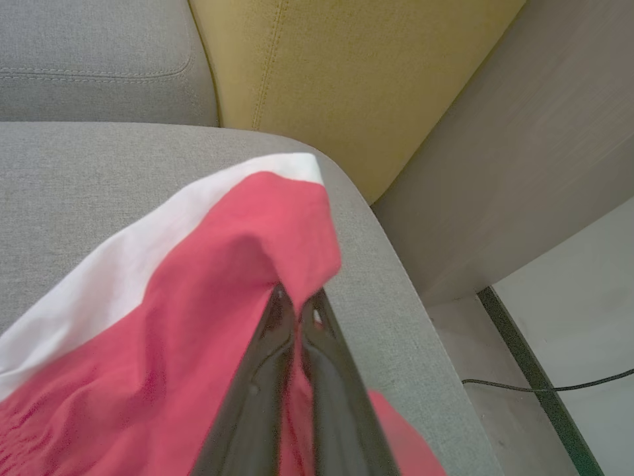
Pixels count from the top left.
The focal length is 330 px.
Camera distance of the spot at (262, 69) (centimeters)? Answer: 37.5 centimeters
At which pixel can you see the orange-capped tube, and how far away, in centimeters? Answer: I'd need a view that shows the orange-capped tube, and this one doesn't.
